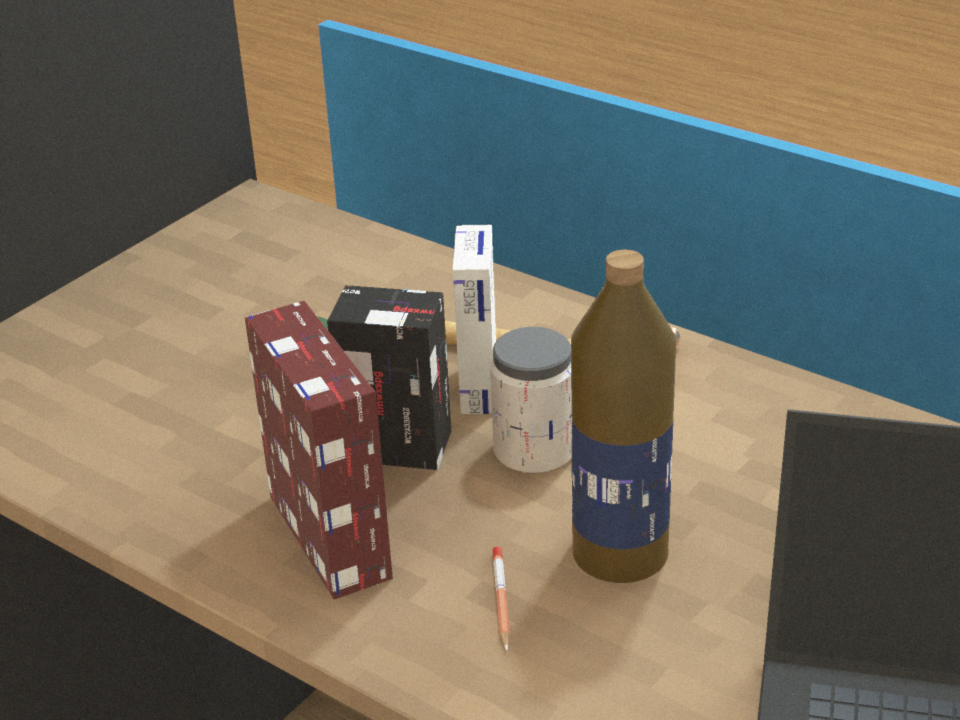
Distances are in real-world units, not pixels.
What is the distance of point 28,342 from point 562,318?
60.2 cm

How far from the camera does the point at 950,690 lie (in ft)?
4.211

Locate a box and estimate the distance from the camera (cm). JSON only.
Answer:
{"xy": [321, 447], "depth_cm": 132.3}

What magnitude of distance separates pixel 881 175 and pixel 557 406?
488 millimetres

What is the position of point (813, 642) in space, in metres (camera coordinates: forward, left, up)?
(1.309, -0.275, -0.233)

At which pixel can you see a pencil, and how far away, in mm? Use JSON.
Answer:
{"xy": [501, 595], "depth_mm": 1402}

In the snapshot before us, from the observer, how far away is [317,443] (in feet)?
4.326

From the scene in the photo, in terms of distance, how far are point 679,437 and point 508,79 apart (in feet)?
1.968

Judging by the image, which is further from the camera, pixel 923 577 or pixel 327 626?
pixel 327 626

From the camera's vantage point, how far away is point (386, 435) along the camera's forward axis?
1553 mm

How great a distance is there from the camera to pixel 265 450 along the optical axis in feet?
4.920

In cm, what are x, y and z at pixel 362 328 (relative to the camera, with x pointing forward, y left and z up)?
(148.6, 11.0, 3.0)

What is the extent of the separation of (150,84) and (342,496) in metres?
0.750

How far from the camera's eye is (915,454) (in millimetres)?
1280

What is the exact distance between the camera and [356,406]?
4.323 ft

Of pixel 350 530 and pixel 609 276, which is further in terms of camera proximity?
pixel 350 530

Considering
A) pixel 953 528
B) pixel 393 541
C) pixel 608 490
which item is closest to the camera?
pixel 953 528

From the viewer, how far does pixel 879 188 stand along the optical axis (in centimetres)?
173.3

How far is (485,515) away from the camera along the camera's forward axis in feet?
4.941
